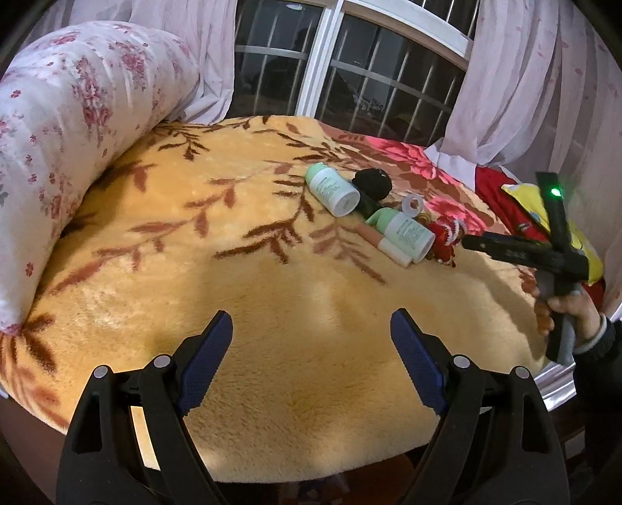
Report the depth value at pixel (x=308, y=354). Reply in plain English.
Pixel (x=308, y=354) sits 14.9 centimeters from the camera.
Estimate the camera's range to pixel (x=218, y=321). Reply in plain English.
The estimated depth of pixel (x=218, y=321) from the camera is 9.8 centimeters.
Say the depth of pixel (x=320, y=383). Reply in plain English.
From the viewpoint of this photo, pixel (x=320, y=383) is 13.6 centimeters away.
